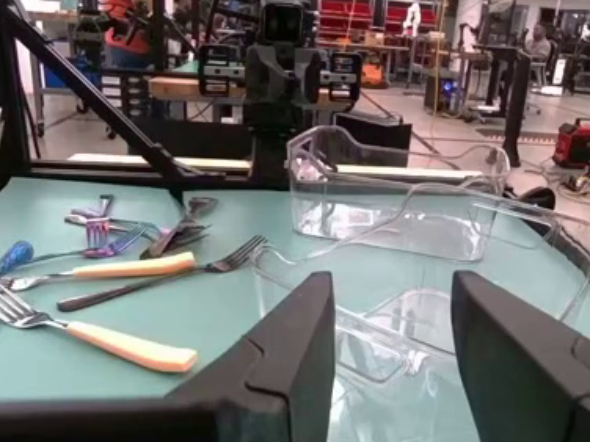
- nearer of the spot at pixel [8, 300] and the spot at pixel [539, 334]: the spot at pixel [539, 334]
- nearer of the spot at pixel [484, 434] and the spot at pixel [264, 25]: the spot at pixel [484, 434]
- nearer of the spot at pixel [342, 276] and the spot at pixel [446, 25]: the spot at pixel [342, 276]
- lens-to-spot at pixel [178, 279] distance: 49.3 centimeters
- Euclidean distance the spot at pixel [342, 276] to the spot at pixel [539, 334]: 44.3 centimeters
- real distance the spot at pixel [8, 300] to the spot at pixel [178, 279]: 13.7 centimeters
